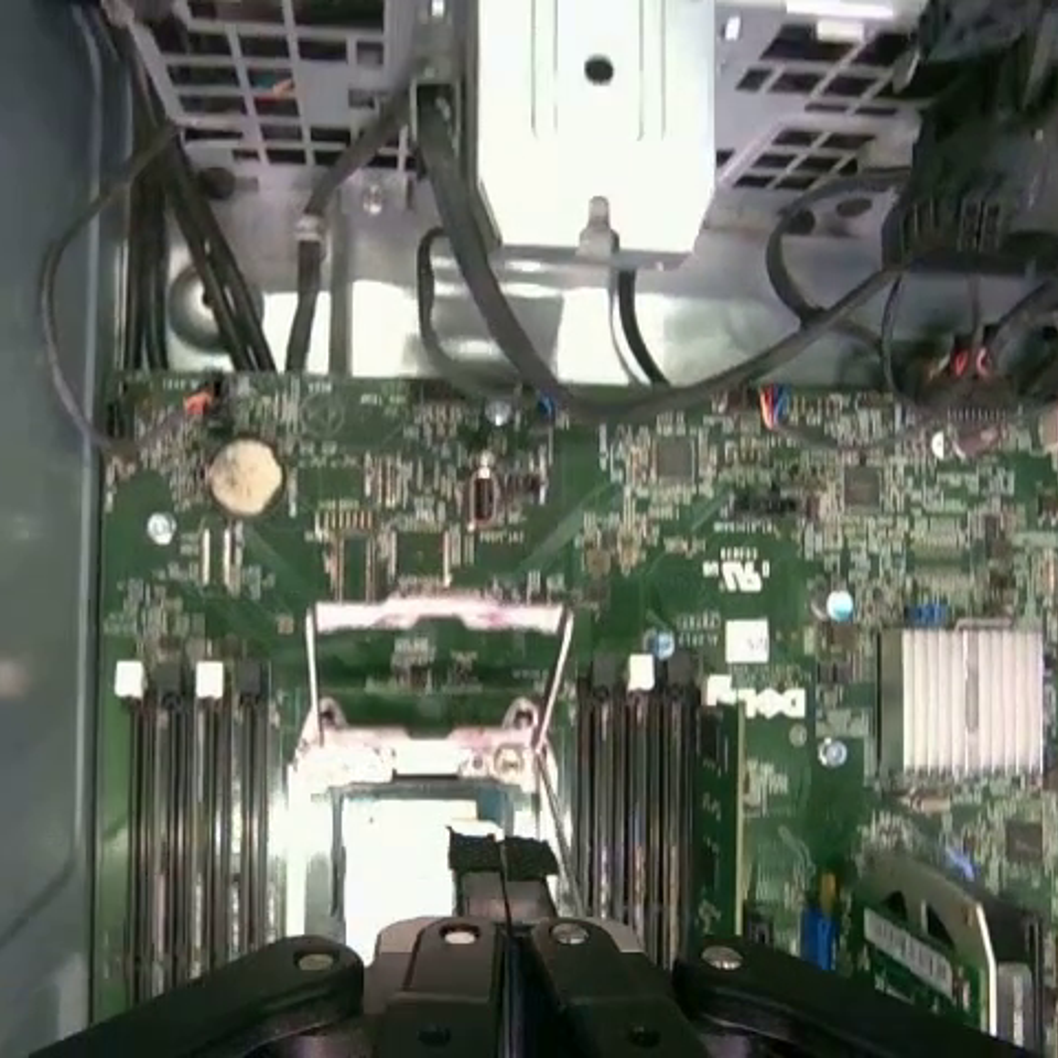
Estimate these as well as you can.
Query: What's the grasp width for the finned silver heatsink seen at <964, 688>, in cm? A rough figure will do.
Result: I'd put it at 5 cm.
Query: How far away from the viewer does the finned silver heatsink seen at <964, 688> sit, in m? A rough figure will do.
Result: Depth: 0.25 m.
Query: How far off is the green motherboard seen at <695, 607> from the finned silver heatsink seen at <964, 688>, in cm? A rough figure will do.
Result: Roughly 8 cm in a straight line.
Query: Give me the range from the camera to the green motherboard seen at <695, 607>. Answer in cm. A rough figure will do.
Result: Around 26 cm.
